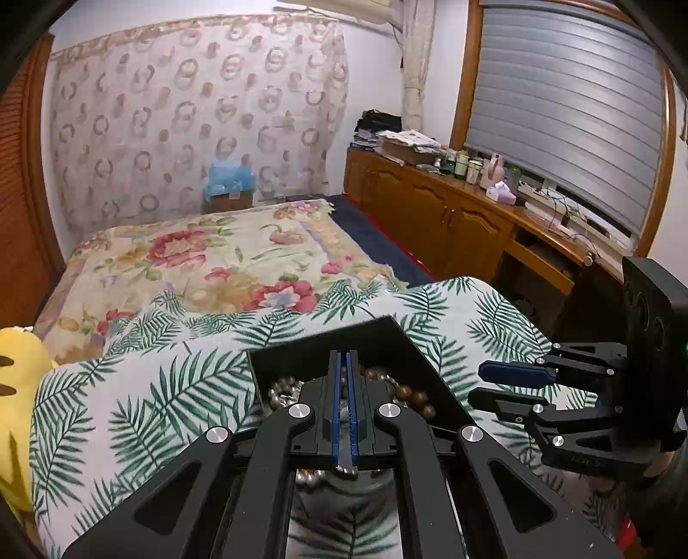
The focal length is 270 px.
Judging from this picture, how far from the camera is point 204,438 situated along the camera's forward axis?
6.2 centimetres

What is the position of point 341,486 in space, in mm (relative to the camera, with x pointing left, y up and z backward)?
(2, -140, -154)

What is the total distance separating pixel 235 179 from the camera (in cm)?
166.2

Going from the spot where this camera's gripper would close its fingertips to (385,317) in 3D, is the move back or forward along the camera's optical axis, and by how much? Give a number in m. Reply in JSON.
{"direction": "forward", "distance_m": 0.100}

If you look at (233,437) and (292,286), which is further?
(292,286)

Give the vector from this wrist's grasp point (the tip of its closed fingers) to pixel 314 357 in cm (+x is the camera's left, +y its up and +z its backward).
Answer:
(2.4, -1.9, -8.3)

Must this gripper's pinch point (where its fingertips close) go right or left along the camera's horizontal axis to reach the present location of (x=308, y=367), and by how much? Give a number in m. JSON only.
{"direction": "left", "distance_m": 0.030}

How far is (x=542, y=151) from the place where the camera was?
1102mm

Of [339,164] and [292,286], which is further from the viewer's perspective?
[339,164]

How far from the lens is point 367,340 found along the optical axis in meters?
0.230

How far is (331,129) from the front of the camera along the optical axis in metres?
1.820

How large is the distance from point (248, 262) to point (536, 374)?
0.888m

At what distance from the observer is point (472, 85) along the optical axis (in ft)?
4.237

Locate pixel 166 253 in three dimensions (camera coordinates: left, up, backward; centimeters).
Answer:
(69.2, 15.1, -85.8)

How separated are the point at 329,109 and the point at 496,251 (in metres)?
1.599

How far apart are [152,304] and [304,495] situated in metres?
0.596

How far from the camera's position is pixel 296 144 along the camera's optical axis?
1.778m

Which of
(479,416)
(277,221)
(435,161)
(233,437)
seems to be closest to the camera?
(233,437)

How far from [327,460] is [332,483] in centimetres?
12.6

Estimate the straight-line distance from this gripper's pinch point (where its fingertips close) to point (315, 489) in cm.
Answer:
11.0

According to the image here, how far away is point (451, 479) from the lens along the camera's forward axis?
0.062 meters

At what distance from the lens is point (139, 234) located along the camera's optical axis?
0.927 m

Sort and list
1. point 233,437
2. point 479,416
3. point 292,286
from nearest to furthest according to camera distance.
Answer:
point 233,437
point 479,416
point 292,286

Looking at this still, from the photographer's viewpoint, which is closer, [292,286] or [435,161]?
[292,286]

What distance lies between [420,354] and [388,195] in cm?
174.0

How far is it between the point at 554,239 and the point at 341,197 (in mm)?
1138

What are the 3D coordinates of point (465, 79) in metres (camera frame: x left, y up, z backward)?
(-0.864, 1.514, -1.273)
